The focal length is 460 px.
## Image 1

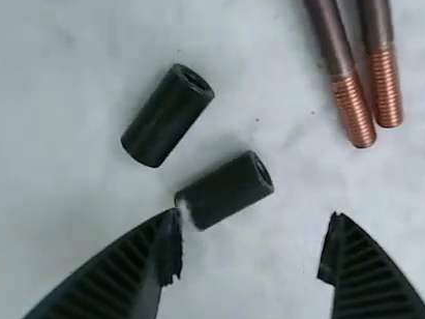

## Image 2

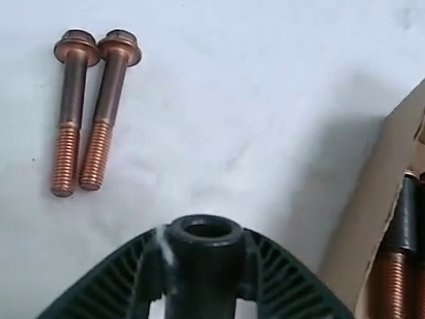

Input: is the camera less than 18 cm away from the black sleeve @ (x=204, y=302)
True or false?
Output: true
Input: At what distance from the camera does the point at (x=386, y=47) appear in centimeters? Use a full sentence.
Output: The range from the camera to the point at (x=386, y=47) is 28.7 cm.
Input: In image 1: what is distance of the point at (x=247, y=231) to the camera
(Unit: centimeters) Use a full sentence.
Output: The point at (x=247, y=231) lies at roughly 19.2 cm from the camera.
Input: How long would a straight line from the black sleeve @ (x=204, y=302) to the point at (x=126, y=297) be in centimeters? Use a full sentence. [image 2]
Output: The real-world distance between the black sleeve @ (x=204, y=302) and the point at (x=126, y=297) is approximately 2.5 cm.
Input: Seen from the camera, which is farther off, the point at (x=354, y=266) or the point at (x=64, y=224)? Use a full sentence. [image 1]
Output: Comparing the point at (x=354, y=266) with the point at (x=64, y=224), the object at greater depth is the point at (x=64, y=224).
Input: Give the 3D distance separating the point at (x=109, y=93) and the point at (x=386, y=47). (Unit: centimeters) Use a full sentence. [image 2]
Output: Between the point at (x=109, y=93) and the point at (x=386, y=47), the distance is 17.4 cm.
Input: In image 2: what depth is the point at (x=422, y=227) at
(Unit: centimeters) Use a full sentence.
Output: The z-distance from the camera to the point at (x=422, y=227) is 20.9 cm.
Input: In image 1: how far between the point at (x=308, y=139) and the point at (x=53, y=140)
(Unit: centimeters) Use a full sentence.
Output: distance from the point at (x=308, y=139) to the point at (x=53, y=140) is roughly 9.8 cm
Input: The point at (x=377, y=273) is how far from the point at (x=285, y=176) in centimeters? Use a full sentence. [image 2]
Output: The distance from the point at (x=285, y=176) to the point at (x=377, y=273) is 6.0 cm.
